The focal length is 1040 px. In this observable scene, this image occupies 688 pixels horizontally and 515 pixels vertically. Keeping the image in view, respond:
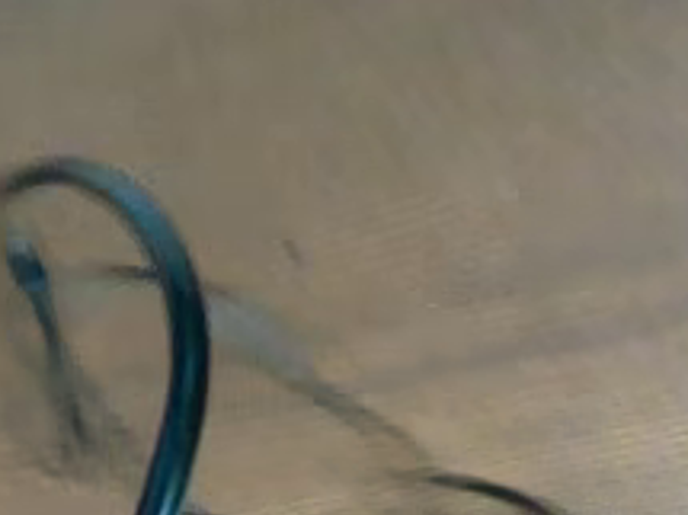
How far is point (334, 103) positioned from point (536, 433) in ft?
0.426

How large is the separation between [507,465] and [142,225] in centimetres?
15.1

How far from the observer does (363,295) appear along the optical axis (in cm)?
36.5

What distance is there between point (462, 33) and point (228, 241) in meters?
0.104

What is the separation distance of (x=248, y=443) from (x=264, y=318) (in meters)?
0.044

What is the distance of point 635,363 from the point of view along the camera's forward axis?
34.8 cm

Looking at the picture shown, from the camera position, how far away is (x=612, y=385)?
0.348 meters

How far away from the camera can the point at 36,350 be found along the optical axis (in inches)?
14.98

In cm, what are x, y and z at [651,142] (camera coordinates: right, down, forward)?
(9.2, -3.5, 35.8)

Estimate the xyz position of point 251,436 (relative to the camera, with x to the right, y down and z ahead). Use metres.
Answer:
(-0.033, 0.063, 0.363)

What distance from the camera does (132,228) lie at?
38.2 cm

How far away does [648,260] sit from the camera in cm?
35.2

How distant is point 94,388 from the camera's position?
14.75 inches

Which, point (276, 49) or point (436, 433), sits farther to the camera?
point (276, 49)

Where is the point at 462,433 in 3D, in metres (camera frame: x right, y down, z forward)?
(0.037, 0.058, 0.353)

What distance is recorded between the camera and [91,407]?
37.4 cm

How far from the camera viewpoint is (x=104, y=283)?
38.0 cm

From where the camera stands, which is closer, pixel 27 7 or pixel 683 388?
pixel 683 388

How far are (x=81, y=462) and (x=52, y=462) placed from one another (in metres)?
0.012

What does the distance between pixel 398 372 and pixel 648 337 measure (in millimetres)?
76

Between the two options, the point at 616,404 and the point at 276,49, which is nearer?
the point at 616,404
